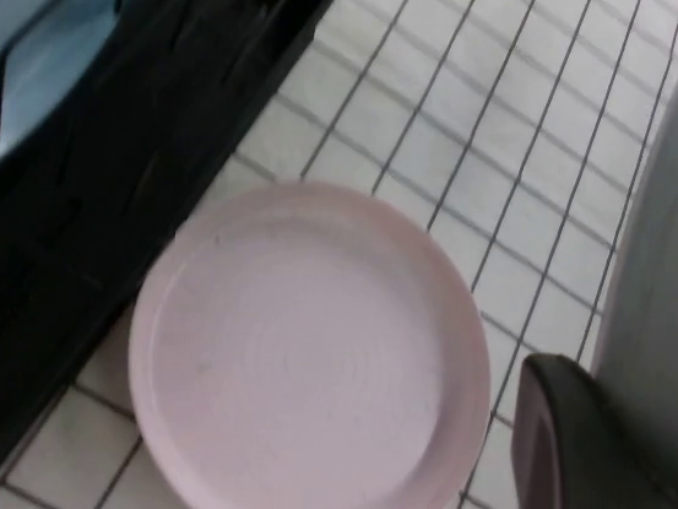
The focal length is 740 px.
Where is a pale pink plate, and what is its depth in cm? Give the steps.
Pixel: (307, 348)
Opposite edges: (129, 345), (486, 345)
Span in pixels = 486 - 129 = 357 px
True span ~ 18.9 cm
Distance = focal length * true span / span in pixels = 740 * 18.9 / 357 = 39.2 cm
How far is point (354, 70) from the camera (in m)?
0.468
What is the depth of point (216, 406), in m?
0.354
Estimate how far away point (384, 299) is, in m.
0.410
